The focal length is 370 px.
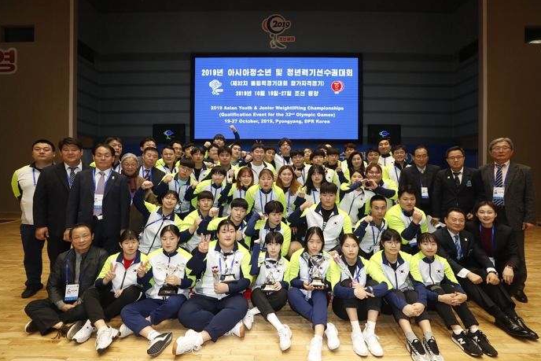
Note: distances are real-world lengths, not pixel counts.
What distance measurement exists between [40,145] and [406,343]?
4.33 meters

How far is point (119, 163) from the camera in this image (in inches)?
189

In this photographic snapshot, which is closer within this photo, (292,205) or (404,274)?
(404,274)

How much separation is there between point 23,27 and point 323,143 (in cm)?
829

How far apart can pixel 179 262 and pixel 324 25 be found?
28.4 feet

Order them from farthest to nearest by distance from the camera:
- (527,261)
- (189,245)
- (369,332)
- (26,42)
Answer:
(26,42) → (527,261) → (189,245) → (369,332)

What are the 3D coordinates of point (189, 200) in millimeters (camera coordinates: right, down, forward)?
(-1035, 252, 4693)

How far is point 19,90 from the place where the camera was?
936 cm

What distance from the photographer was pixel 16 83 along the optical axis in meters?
9.36

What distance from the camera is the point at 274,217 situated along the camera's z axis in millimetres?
3873

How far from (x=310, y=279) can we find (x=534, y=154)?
830 cm

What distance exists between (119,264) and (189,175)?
1.68 m

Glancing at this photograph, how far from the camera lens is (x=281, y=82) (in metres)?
9.89

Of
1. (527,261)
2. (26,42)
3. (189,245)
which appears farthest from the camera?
(26,42)

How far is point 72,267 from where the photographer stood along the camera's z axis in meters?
3.48

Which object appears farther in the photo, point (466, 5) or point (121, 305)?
point (466, 5)

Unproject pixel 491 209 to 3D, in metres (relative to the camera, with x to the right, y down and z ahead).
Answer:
(2.29, 0.30, 3.79)

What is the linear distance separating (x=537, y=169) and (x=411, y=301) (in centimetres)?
789

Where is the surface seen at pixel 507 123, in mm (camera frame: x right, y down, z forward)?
(5675, -1355, 8770)

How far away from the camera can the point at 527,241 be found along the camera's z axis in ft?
22.2

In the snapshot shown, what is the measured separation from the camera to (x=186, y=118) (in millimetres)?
10315

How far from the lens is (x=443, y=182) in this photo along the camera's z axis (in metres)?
4.40

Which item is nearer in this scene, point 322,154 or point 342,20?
point 322,154
